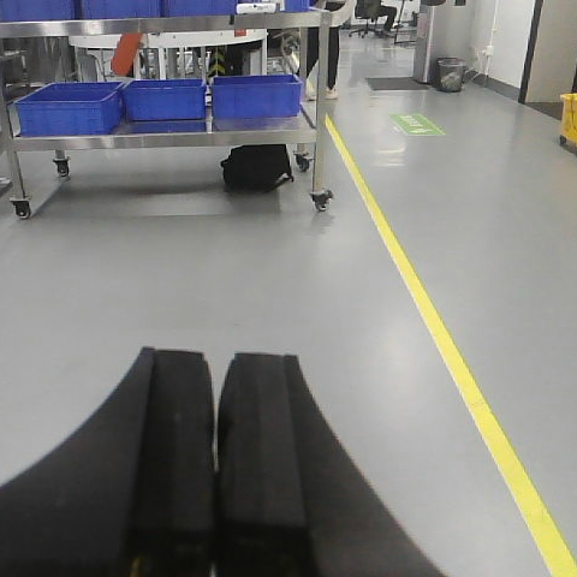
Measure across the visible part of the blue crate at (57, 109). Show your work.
Real span ≈ 49.9 cm
Opposite edges: (17, 110), (122, 108)
Span in pixels = √((122 - 17)² + (110 - 108)²) = 105 px
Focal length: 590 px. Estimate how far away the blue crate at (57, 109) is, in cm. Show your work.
Depth = focal length · real span / span in pixels = 590 · 49.9 / 105 = 280.4 cm
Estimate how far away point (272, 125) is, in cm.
282.1
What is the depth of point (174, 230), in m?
2.621
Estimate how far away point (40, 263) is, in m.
2.353
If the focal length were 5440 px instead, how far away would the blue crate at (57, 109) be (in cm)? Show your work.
Depth = focal length · real span / span in pixels = 5440 · 49.9 / 105 = 2585.3 cm
